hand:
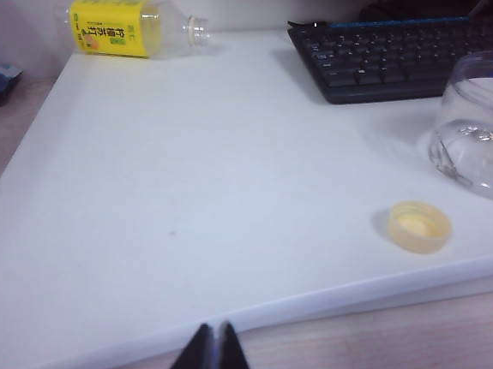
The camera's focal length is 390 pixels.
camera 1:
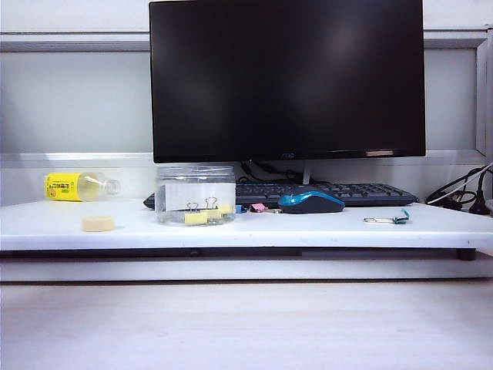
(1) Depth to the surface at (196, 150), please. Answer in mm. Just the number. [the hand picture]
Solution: 308
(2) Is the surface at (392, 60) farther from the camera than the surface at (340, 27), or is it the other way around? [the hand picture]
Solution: surface at (340, 27)
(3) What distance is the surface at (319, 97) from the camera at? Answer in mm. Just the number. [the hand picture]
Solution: 383
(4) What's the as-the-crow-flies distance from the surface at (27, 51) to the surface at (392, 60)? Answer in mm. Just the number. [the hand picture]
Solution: 470
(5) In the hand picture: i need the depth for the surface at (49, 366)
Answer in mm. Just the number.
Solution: 175
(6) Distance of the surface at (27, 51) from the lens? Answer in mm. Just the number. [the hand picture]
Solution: 535
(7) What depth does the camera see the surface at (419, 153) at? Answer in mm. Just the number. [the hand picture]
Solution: 303
